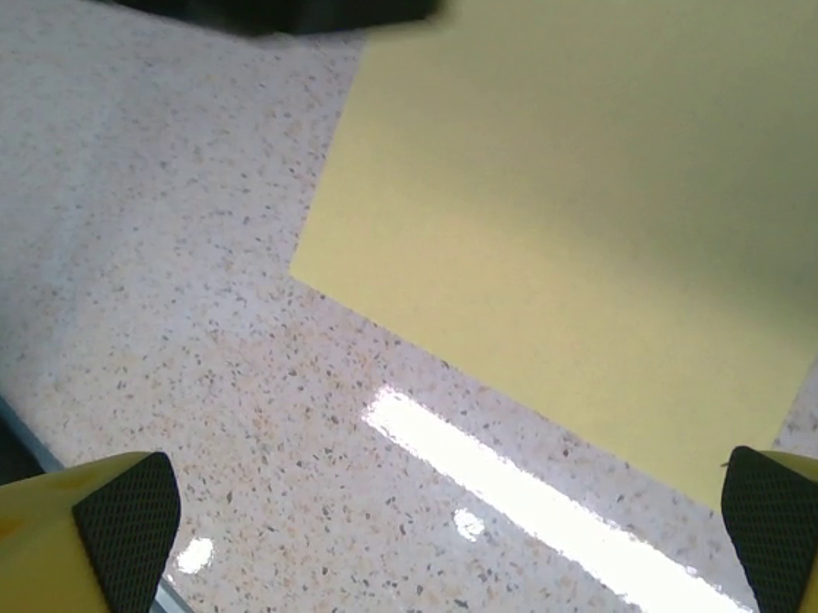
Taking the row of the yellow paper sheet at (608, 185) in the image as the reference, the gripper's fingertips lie below it.
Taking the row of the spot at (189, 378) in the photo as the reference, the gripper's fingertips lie below it.
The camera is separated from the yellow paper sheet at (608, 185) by 0.193m.
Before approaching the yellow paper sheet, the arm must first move 0.054m right and 0.012m up.
